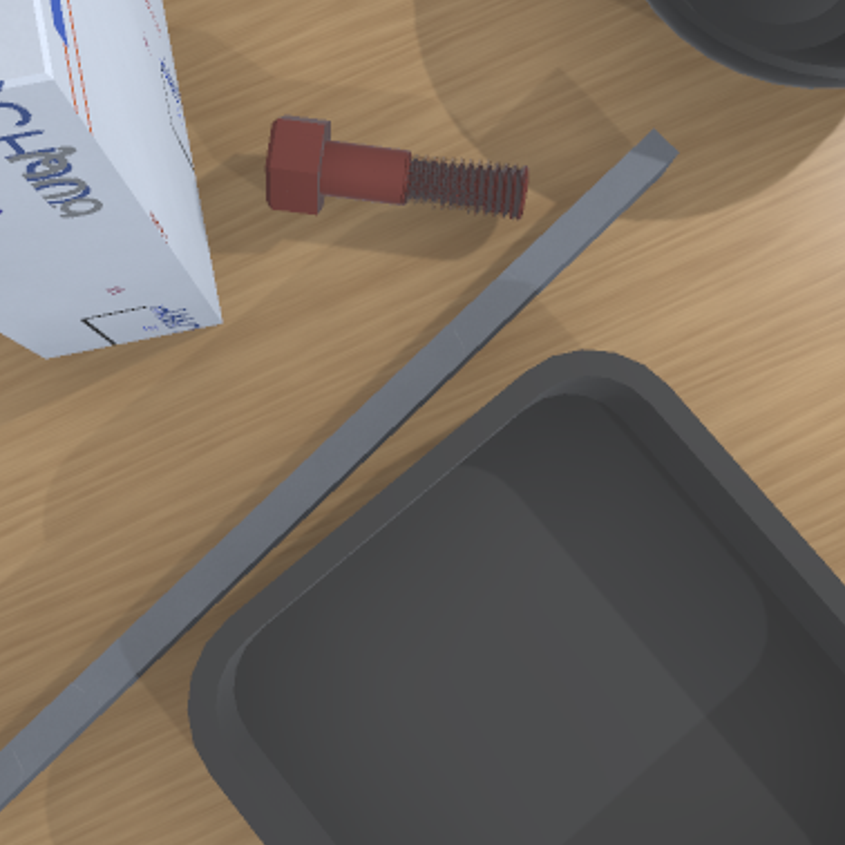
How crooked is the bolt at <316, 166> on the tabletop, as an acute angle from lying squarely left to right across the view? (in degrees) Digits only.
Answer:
7
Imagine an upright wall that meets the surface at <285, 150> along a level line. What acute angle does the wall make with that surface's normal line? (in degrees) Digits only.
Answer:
1
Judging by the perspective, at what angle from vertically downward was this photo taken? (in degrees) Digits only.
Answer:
8
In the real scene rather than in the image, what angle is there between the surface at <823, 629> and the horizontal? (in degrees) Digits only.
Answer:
90
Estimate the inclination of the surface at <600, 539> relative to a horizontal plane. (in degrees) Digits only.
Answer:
0
